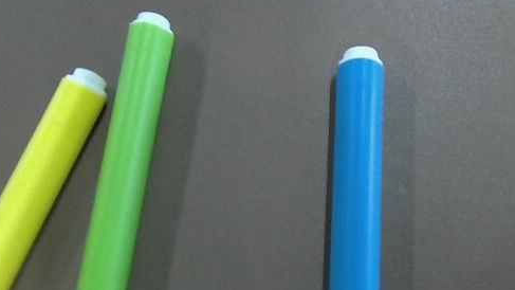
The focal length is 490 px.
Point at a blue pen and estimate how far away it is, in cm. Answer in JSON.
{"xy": [357, 144], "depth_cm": 15.5}
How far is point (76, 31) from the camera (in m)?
0.18
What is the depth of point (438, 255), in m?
0.16
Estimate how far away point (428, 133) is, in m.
0.17
